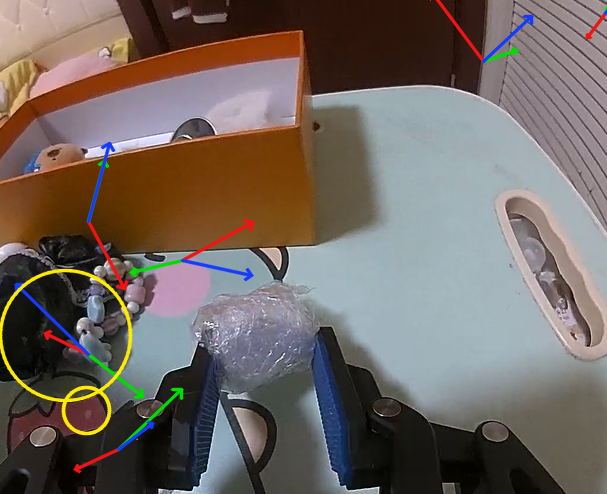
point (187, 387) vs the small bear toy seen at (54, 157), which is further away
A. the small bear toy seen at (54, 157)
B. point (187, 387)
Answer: A
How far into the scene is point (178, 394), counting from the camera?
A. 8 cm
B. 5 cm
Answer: A
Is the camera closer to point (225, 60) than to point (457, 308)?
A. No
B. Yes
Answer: A
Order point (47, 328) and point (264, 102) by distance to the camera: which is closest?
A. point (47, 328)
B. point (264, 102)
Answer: A
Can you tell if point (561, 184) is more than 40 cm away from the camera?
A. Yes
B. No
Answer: B
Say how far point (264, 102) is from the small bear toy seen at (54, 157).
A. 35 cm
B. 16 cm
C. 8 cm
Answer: B
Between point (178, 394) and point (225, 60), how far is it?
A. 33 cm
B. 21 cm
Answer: B
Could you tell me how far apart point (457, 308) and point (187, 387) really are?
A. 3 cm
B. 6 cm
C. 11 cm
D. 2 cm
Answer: C
